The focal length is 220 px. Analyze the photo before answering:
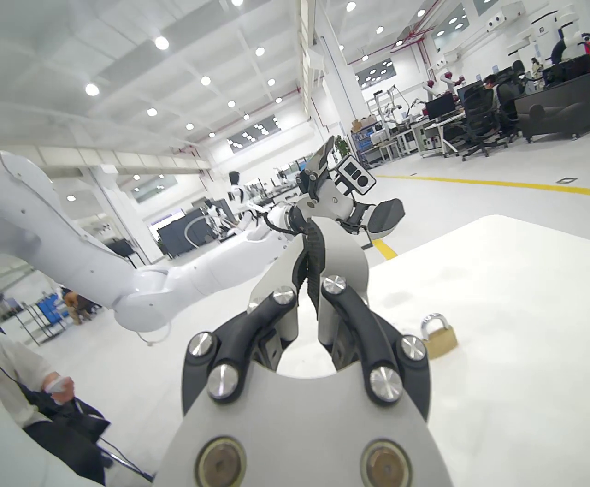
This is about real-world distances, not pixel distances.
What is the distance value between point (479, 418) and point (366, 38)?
6885 millimetres

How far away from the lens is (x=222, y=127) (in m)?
5.980

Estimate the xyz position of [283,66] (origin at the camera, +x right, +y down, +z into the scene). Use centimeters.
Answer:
(-34.3, -367.1, 482.0)

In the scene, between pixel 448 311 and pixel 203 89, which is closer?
pixel 448 311

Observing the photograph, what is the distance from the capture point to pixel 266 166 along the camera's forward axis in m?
6.021

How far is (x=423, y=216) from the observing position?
2.425 meters

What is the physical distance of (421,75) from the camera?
5.715 metres

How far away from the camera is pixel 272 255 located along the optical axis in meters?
0.416

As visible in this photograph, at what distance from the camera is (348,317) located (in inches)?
3.00

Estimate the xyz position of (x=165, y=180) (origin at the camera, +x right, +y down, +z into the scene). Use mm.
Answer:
(-3530, -1346, 5728)

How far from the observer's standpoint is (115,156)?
4.458 meters

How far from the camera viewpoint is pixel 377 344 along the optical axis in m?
0.066

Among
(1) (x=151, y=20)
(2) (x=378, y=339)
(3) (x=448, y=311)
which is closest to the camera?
(2) (x=378, y=339)

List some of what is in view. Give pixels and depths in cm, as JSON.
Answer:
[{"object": "padlock", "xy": [438, 335], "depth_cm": 28.6}]

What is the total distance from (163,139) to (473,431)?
6516mm

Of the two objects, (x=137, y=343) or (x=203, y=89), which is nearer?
(x=137, y=343)

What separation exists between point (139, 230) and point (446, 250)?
559.2 cm

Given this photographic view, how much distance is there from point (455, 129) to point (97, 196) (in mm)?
6978
